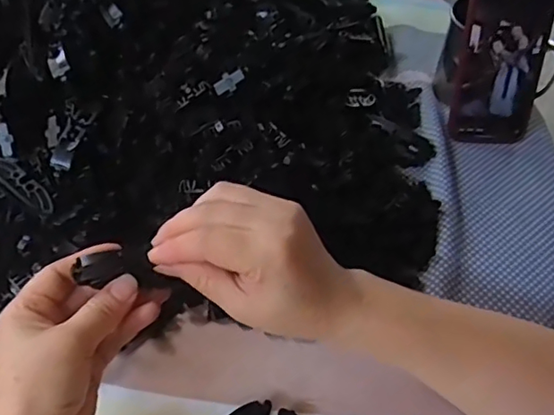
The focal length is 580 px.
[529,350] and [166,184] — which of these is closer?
[529,350]

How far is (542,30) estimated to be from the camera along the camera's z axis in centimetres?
53.1

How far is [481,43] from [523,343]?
303mm

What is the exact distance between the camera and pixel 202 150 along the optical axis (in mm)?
445

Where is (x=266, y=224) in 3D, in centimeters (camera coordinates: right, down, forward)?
(-0.6, 1.0, 30.8)

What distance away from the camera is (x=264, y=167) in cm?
43.1

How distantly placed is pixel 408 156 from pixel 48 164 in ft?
1.023

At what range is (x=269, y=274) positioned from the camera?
300 mm

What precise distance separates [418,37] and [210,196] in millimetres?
451

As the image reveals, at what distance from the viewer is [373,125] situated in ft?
1.792

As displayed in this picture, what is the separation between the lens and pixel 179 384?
0.376m

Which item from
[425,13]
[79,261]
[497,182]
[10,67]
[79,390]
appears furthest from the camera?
[425,13]

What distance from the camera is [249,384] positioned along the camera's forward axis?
14.62 inches

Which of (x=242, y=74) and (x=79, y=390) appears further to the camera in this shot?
(x=242, y=74)

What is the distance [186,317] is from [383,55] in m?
0.390

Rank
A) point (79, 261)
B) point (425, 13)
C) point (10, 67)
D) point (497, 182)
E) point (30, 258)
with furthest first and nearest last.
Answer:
point (425, 13) > point (497, 182) > point (10, 67) > point (30, 258) > point (79, 261)

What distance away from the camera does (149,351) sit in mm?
393

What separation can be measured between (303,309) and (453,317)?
100 mm

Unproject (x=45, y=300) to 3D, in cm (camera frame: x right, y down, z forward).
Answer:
(-12.9, 5.3, 32.4)

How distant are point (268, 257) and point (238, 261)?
17 mm

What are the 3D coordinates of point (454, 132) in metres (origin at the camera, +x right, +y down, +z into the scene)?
(0.176, -0.073, 0.574)

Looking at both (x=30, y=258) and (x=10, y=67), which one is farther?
(x=10, y=67)

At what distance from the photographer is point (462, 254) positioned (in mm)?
464
